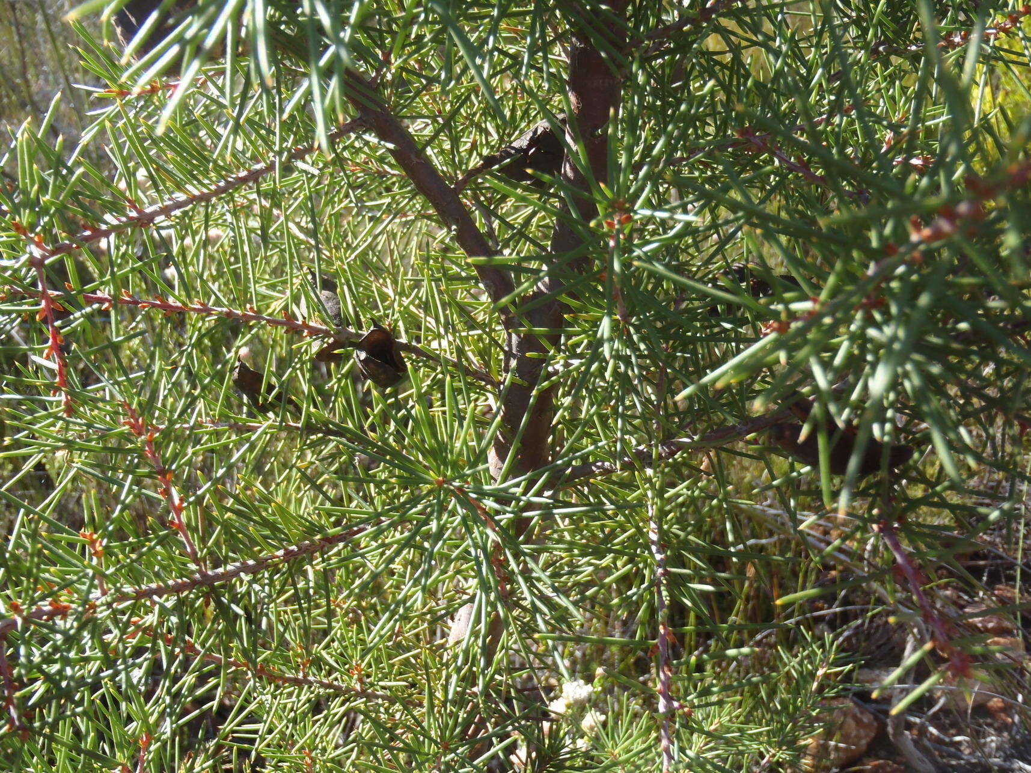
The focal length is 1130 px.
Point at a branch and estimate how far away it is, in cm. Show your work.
Position in the image: (275, 673)
Edges: (165, 642), (400, 702)
Span in the image = sqrt((400 - 165)**2 + (702 - 642)**2) = 243 px
Real span ~ 9.1 cm
Distance from the camera = focal length * real span / span in the image = 1130 * 9.1 / 243 = 42.3 cm
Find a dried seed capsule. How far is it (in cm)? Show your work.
Position in the image: (525, 155)
Edges: (455, 187), (561, 140)
Span in the image = sqrt((561 - 455)**2 + (187 - 140)**2) = 116 px
Real span ~ 3.9 cm
Distance from the camera = focal length * real span / span in the image = 1130 * 3.9 / 116 = 38.0 cm
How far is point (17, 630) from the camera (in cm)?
31.1
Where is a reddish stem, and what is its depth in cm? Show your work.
Position in the image: (187, 197)
Edges: (23, 259), (360, 122)
Span in the image = sqrt((360 - 23)**2 + (259 - 122)**2) = 364 px
Real span ~ 10.9 cm
Distance from the camera = focal length * real span / span in the image = 1130 * 10.9 / 364 = 33.8 cm
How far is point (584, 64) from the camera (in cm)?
34.3
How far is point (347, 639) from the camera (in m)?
0.44
